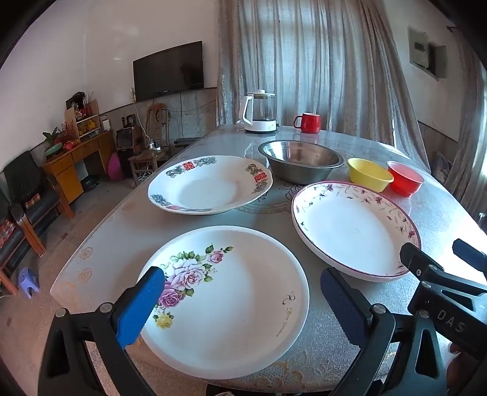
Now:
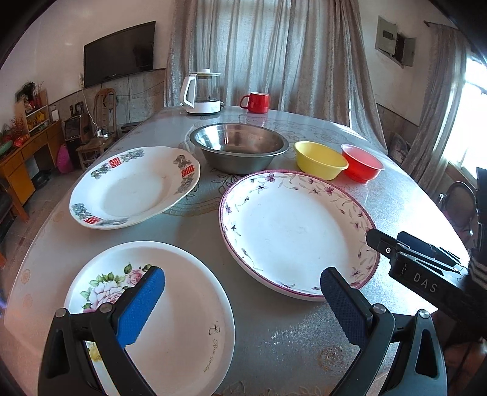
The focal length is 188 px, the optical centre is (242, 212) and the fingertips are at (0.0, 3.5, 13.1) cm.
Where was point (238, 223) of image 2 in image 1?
[305, 221]
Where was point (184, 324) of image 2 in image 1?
[261, 296]
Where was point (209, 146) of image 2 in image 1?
[276, 158]
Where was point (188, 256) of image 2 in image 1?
[270, 239]
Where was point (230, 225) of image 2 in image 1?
[299, 222]
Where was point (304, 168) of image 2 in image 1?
[356, 181]
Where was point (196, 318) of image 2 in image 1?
[272, 291]
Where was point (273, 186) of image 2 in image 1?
[331, 195]
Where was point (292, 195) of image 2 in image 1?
[347, 203]
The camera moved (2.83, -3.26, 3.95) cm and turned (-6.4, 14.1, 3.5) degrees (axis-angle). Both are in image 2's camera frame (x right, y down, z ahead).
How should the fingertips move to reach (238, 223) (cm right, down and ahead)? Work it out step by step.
In image 1: (305, 221)
Lens distortion: small
With the camera's turn undone = (305, 221) rotated by (6.4, -14.1, -3.5) degrees = (256, 198)
Parallax in y = 198 - 223 = -25 px
Pixels from centre = 198 - 212 = -14 px
Depth = (focal length · move down - pixels from centre · move ahead) / parallax = (188 · (-3.26) - (-14) · 3.95) / (-25) = (-612.88 - (-55.3)) / (-25) = -557.58 / (-25) = 22.3 cm
Right of the camera = (x - centre x) · depth / focal length = (238 - 242) · 22.3 / 188 = -0.5 cm
Down from the camera = (y - centre y) · depth / focal length = (223 - 212) · 22.3 / 188 = 1.3 cm
Offset = (right, down, depth) - fingertips = (-0.5, 1.3, 22.3) - (0.0, 3.5, 13.1) = (-0.5, -2.2, 9.2) cm
Would the fingertips close on that exact spot? no
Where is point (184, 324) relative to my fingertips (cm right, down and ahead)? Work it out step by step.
In image 1: (261, 296)
Lens distortion: too large to triangulate
Depth ≈ 12.9 cm
Right of the camera ≈ -4.7 cm
Down from the camera ≈ 9.1 cm
Offset = (right, down, depth) - fingertips = (-4.7, 9.1, 12.9) - (0.0, 3.5, 13.1) = (-4.7, 5.6, -0.2) cm
Would the fingertips close on that exact spot? no
